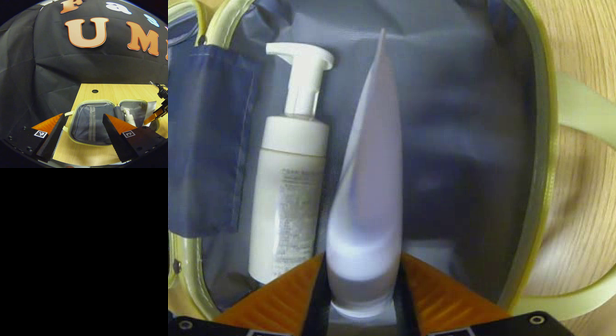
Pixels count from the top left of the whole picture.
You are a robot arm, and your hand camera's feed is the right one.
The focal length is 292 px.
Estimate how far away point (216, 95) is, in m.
0.192
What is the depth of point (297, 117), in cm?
19.1
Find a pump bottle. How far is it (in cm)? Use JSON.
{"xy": [290, 177], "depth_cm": 18.2}
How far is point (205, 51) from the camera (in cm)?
18.5
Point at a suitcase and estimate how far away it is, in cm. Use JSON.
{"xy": [545, 67], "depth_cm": 10.9}
